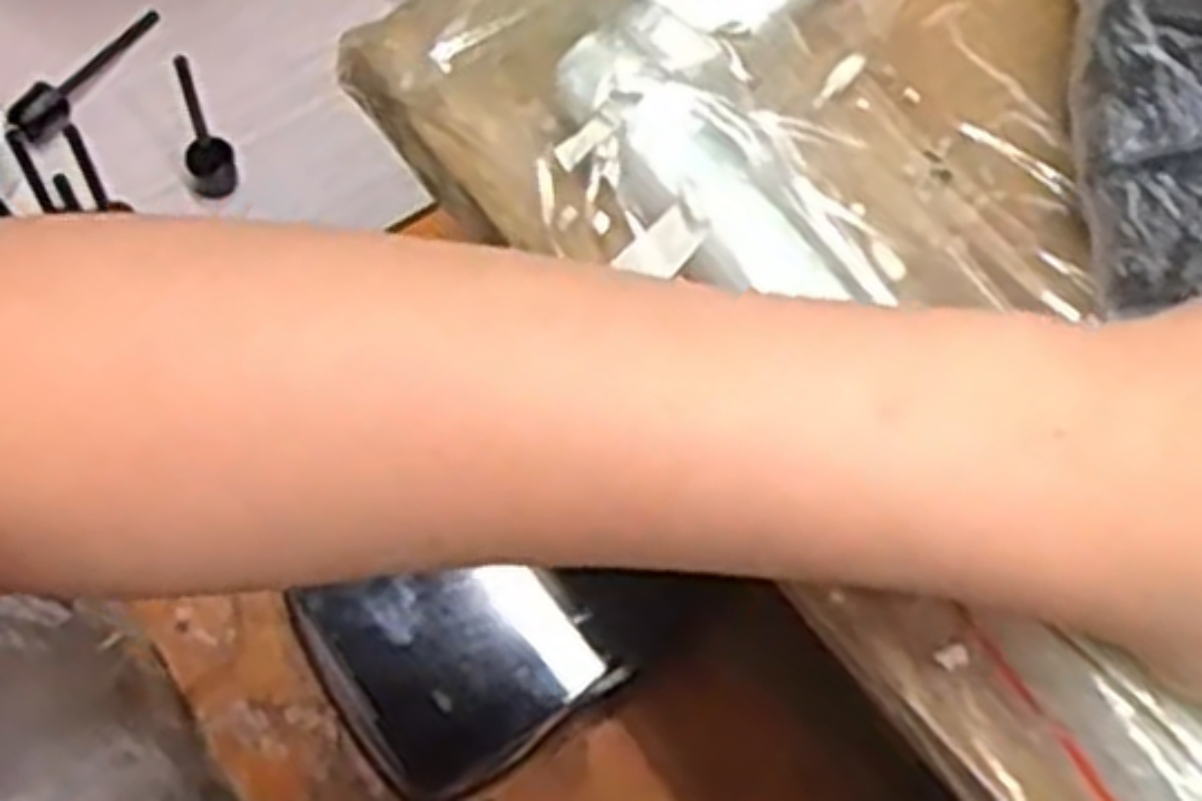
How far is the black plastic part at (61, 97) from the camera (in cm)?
52.4
